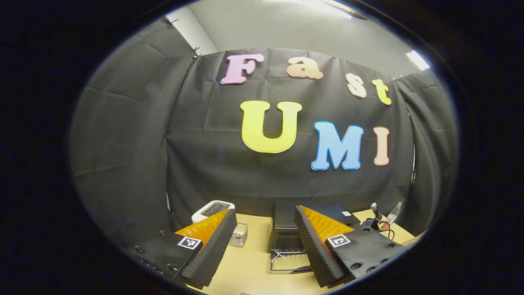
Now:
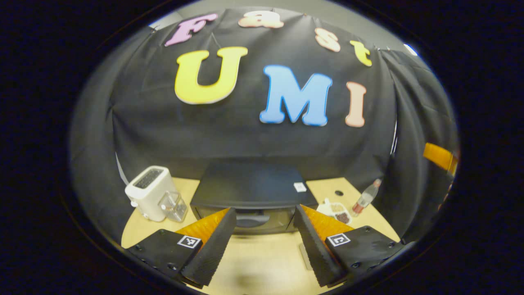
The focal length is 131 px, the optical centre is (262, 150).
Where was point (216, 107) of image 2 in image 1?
[279, 157]
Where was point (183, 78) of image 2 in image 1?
[249, 127]
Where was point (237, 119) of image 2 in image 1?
[295, 167]
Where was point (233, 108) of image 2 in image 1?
[293, 158]
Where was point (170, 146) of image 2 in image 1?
[234, 184]
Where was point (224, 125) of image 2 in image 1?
[285, 171]
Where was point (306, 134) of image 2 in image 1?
[344, 177]
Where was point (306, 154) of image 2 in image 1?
[344, 191]
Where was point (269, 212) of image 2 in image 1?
hidden
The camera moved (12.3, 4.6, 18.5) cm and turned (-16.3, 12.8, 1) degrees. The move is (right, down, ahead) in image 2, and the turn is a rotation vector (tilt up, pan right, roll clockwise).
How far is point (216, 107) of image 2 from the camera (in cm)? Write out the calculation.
Same point in image 1: (279, 157)
Lens distortion: too large to triangulate
Depth: about 48.7 cm
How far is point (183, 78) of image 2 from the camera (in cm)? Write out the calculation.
Same point in image 1: (249, 127)
Lens distortion: too large to triangulate
Depth: about 39.3 cm
